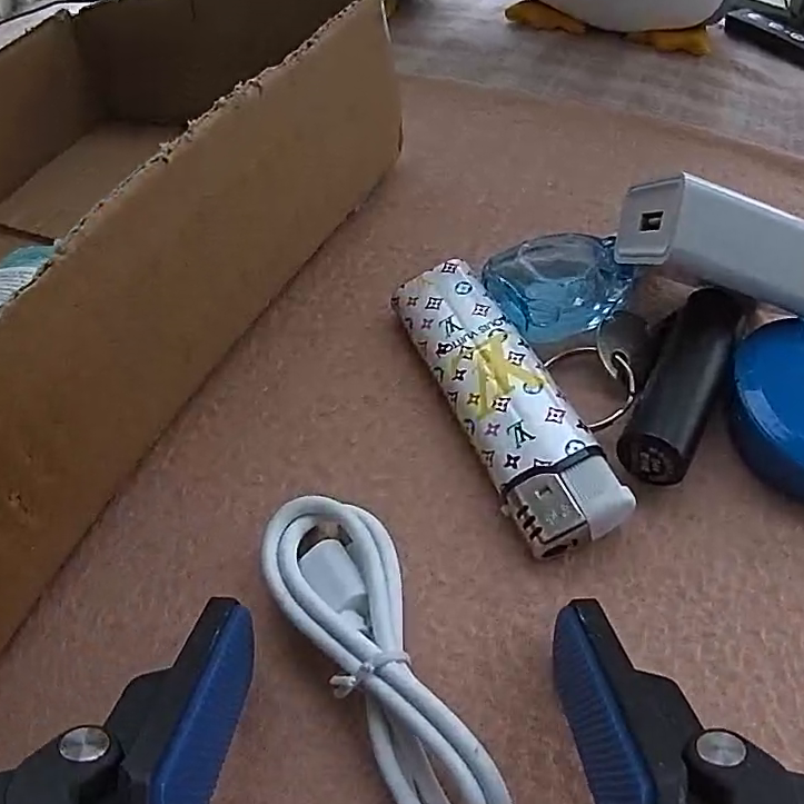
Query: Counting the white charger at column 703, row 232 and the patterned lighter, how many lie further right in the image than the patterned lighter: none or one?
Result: one
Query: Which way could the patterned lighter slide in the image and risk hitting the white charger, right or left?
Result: right
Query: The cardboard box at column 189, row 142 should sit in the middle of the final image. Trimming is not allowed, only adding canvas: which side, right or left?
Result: left
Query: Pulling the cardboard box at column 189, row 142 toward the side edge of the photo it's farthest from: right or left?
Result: right
